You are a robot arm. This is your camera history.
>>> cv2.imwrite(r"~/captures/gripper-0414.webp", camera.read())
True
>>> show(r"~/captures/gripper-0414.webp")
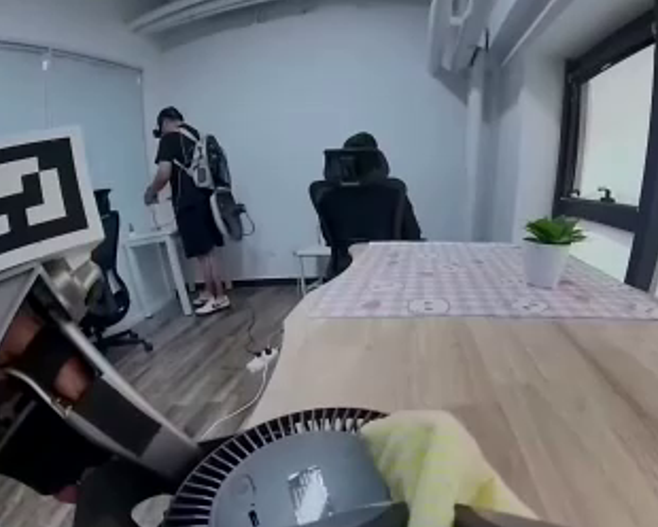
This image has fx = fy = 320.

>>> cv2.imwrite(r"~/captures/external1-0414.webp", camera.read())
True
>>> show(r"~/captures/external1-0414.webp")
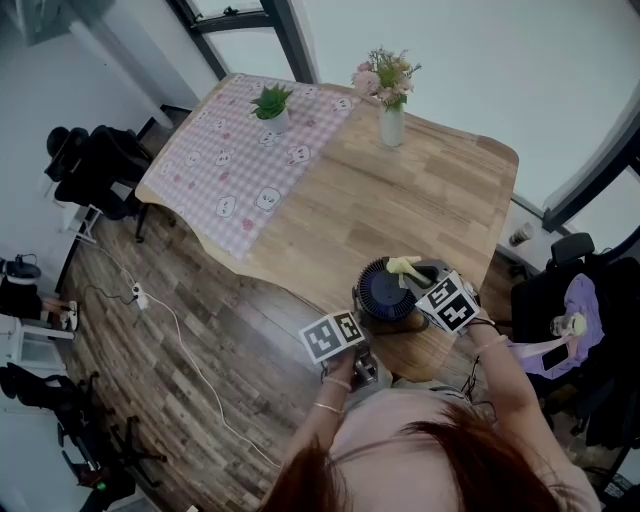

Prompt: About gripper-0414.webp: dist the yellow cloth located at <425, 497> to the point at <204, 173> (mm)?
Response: 3433 mm

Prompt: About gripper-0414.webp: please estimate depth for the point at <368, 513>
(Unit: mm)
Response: 83 mm

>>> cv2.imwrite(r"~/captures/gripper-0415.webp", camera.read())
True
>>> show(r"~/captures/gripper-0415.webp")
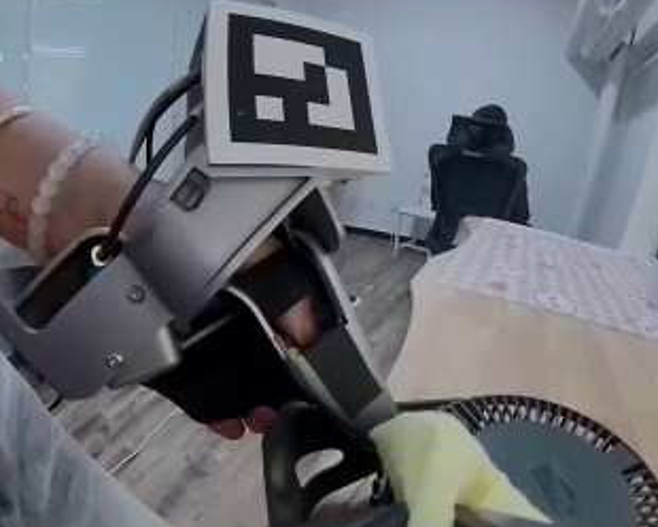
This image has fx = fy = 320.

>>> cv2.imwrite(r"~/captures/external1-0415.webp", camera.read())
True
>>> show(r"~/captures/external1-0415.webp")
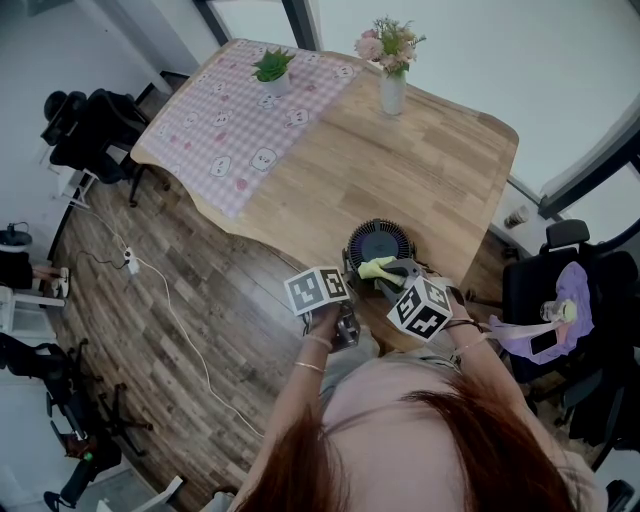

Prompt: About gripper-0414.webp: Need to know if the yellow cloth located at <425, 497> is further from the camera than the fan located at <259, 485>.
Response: nope

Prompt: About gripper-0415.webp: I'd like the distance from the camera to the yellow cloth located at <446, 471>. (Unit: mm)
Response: 87 mm

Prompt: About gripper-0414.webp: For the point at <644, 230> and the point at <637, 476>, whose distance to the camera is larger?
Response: the point at <644, 230>

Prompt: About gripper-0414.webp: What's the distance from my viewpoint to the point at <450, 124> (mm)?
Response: 2854 mm

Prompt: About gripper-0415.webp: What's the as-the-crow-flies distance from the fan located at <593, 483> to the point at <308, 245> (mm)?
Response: 162 mm

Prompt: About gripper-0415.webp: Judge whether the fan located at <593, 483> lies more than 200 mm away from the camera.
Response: nope

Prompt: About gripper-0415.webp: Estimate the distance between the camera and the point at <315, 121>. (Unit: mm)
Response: 106 mm

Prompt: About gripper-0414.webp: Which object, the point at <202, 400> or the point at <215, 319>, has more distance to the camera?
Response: the point at <215, 319>

